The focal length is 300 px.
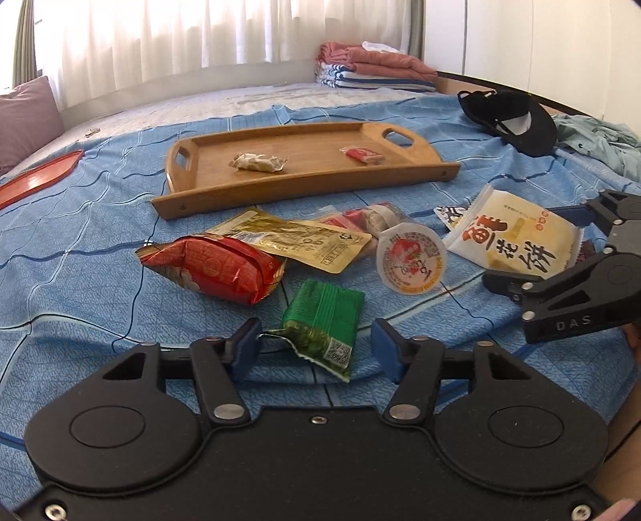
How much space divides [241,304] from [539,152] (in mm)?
716

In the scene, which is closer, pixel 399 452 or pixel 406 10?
pixel 399 452

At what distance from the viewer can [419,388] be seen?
0.069 m

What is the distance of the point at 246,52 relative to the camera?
4.330ft

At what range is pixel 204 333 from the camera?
0.543ft

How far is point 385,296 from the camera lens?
7.69 inches

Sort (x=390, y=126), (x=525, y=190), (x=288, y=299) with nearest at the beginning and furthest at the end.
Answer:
(x=288, y=299)
(x=525, y=190)
(x=390, y=126)

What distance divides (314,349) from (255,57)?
1679 mm

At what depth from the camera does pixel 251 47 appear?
130.9 cm

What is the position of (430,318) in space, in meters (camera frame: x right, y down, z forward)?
(0.070, 0.041, 0.179)

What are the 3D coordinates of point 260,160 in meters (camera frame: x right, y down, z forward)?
(-0.074, -0.115, 0.355)

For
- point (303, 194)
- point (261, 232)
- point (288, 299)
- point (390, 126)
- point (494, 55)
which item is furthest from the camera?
point (494, 55)

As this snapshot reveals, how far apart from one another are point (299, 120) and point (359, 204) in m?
0.382

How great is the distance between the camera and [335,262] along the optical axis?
0.666 feet

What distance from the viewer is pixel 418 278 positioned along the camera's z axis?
7.77 inches

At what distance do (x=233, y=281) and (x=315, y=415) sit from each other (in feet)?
0.390

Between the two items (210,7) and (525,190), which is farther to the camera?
(210,7)

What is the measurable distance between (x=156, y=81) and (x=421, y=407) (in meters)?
1.777

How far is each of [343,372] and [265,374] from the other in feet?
0.129

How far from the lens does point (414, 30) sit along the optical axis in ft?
4.745

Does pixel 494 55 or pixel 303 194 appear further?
pixel 494 55

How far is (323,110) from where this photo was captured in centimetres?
63.7

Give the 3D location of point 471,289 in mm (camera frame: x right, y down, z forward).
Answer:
(112, 27, 200)
